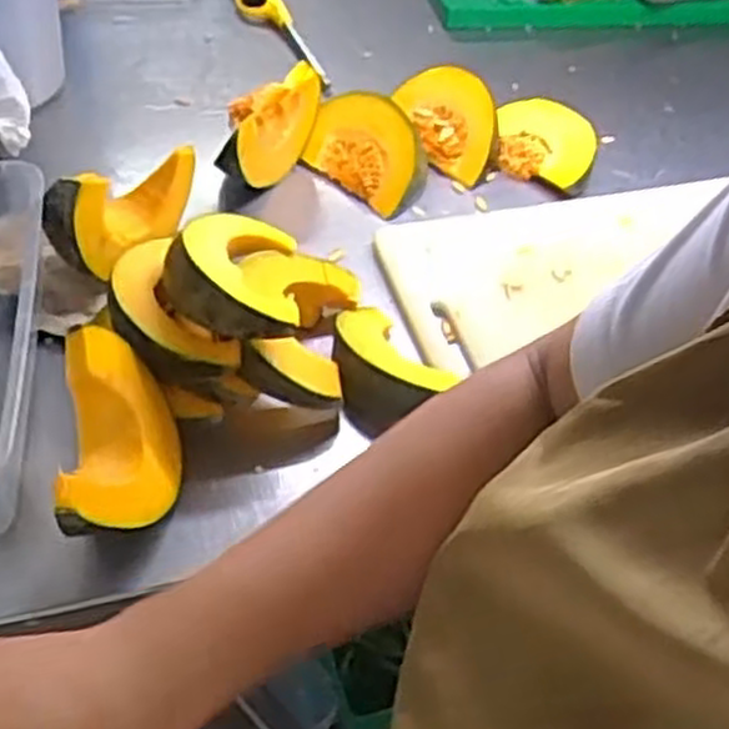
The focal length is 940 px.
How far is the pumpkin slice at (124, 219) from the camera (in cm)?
65.3
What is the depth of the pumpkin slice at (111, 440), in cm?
52.3
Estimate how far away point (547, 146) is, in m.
0.824
